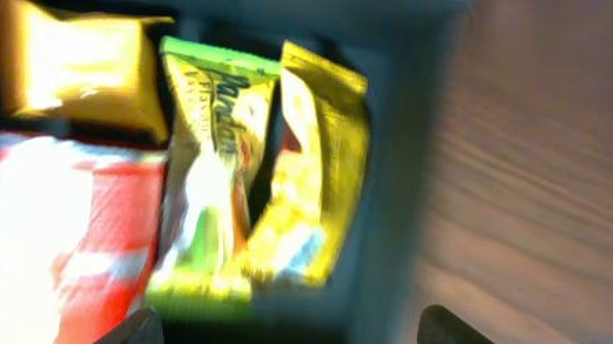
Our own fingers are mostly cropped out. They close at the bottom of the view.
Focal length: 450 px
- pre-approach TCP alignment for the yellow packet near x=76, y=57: Left 8.9 centimeters, up 3.9 centimeters.
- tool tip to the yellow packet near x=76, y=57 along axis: 11.9 centimeters.
